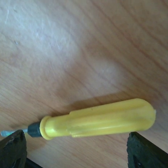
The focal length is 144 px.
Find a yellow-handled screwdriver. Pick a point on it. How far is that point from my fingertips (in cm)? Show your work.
Where the fingertips would meet: pixel (77, 135), depth ≈ 9.6 cm
Yellow-handled screwdriver: pixel (100, 119), depth ≈ 9.4 cm
Forward = object depth − fingertip depth = 9.4 − 9.6 = -0.2 cm
Right of the fingertips ≈ 1.5 cm
Down from the fingertips ≈ -1.2 cm
Straight-line distance = √(forward² + right² + down²) = √((-0.2)² + 1.5² + (-1.2)²) = 1.9 cm
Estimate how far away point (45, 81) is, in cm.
10.7
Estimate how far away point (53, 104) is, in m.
0.118
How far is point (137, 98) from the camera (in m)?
0.090
